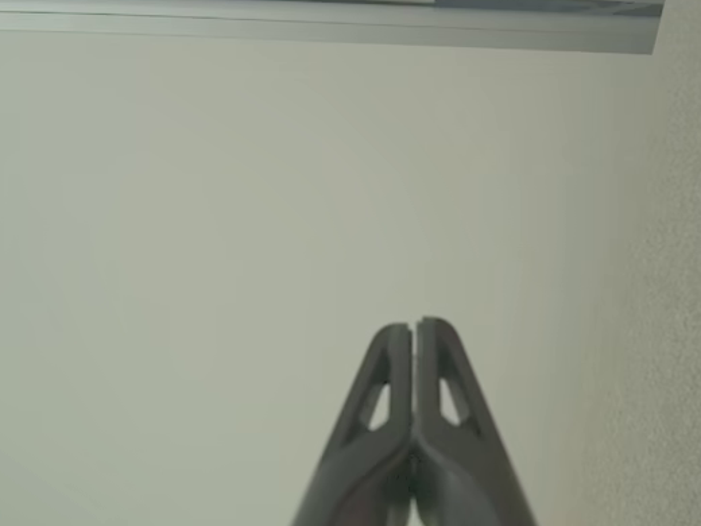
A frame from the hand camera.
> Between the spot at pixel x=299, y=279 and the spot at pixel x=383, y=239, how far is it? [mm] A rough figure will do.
121
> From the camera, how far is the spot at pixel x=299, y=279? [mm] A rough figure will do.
851
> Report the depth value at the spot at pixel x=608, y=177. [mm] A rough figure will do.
748
